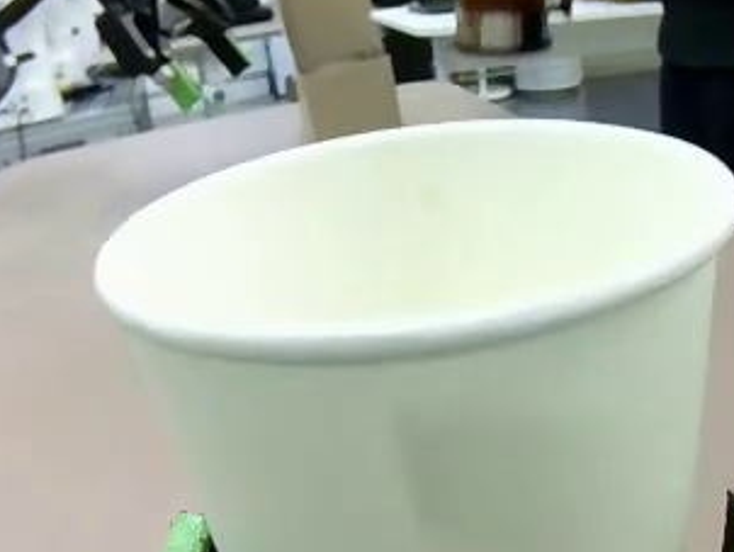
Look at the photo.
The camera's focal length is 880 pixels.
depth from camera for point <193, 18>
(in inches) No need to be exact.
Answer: 29 in
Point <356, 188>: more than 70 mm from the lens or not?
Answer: yes
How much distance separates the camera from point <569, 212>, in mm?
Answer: 137 mm
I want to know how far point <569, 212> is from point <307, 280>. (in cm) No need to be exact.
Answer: 4 cm
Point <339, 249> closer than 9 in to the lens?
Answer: yes
